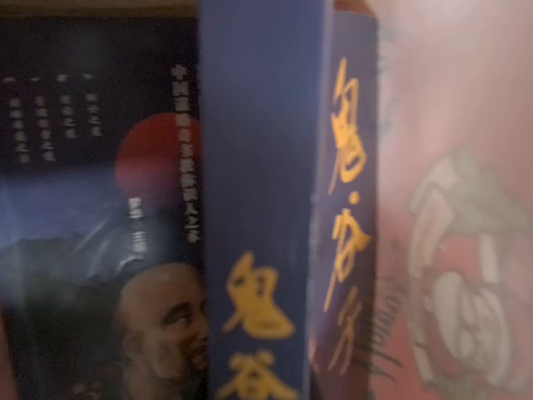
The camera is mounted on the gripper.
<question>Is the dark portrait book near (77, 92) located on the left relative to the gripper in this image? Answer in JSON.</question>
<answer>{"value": true}</answer>
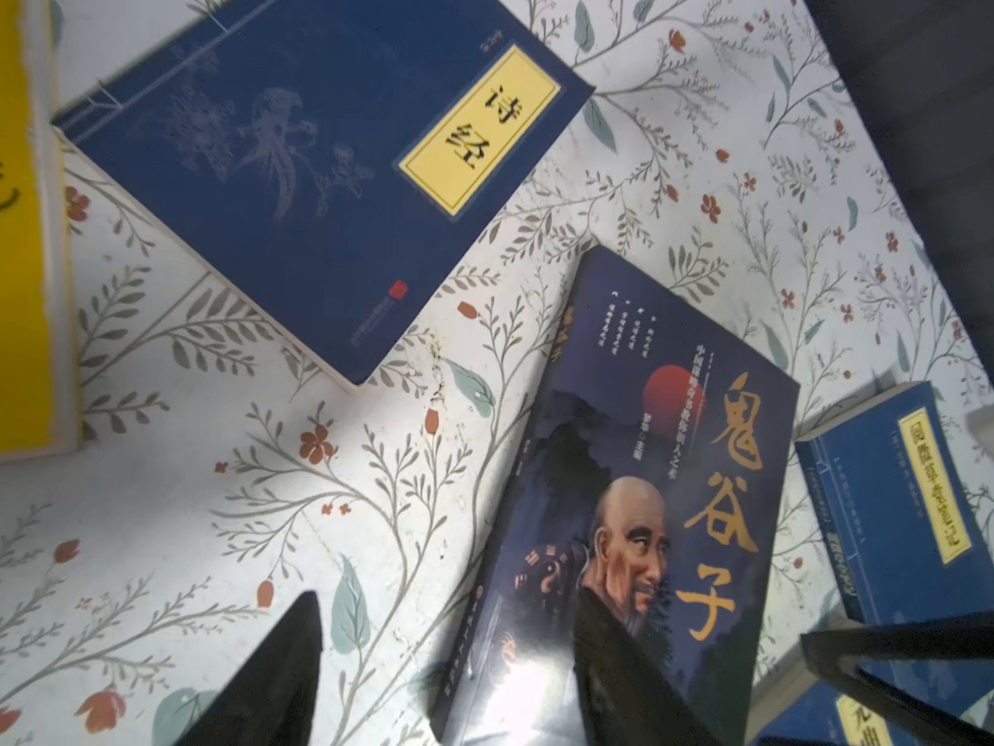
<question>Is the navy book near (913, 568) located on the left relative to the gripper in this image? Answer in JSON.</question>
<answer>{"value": false}</answer>
